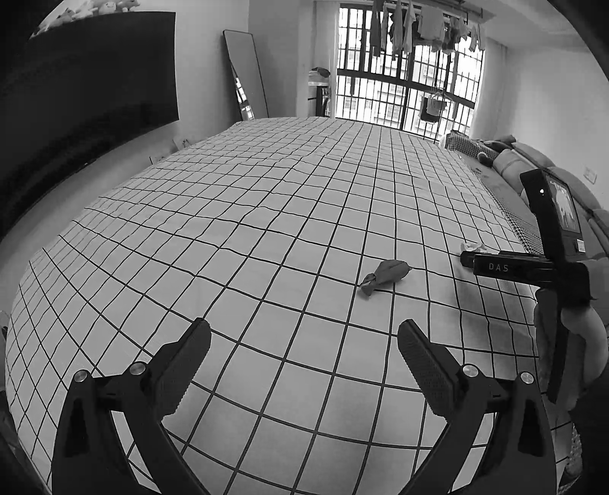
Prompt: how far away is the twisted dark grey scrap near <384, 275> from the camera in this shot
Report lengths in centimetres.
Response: 21.4 centimetres

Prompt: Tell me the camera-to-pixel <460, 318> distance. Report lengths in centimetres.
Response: 19.4 centimetres

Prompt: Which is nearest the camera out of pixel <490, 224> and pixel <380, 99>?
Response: pixel <490, 224>

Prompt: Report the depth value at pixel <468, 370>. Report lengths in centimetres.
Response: 6.1 centimetres

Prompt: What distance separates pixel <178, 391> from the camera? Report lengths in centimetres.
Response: 6.8 centimetres

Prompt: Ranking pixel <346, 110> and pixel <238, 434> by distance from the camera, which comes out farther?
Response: pixel <346, 110>

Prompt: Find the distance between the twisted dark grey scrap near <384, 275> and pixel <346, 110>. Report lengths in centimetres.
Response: 391.5 centimetres

